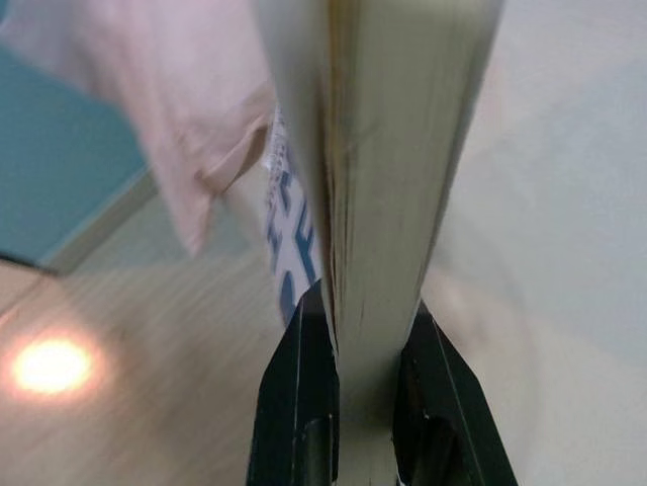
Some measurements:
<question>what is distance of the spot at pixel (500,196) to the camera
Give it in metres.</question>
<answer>The spot at pixel (500,196) sits about 0.269 metres away.</answer>
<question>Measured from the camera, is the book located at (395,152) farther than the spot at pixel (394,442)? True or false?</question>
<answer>false</answer>
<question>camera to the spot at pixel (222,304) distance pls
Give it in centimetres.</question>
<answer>Roughly 94.5 centimetres.</answer>
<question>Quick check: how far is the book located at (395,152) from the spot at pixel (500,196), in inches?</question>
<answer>Somewhere around 9.3 inches.</answer>
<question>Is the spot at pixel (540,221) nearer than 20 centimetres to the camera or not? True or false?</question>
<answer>false</answer>
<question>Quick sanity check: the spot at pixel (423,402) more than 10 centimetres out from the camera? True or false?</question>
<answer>false</answer>
